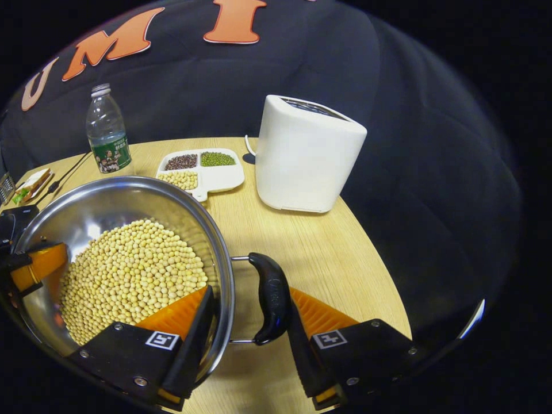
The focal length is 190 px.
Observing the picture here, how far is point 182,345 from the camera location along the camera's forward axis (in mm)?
53

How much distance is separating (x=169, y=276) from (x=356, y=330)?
0.164 m

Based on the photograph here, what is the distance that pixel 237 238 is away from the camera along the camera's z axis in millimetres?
224

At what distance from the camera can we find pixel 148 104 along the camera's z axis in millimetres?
401

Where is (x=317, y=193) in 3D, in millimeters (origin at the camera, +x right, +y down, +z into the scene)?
(59, -22, 262)

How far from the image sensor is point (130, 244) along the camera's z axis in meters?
0.161

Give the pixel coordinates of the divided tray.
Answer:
(202,170)

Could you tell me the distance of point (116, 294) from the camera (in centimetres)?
11.3

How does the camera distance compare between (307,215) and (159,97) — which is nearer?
(307,215)

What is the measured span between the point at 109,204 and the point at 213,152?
0.242 metres

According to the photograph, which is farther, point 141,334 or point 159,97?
point 159,97

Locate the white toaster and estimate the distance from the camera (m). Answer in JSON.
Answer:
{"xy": [306, 153], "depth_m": 0.220}

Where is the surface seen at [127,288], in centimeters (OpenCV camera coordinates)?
(-13.7, 8.7, 12.2)

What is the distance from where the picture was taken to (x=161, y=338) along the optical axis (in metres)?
0.050

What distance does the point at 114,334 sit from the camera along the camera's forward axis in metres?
0.038

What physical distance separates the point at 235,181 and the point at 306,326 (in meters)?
0.256

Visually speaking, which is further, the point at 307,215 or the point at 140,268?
the point at 307,215

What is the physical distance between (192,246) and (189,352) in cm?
13.8

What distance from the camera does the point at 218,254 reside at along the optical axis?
0.122 metres
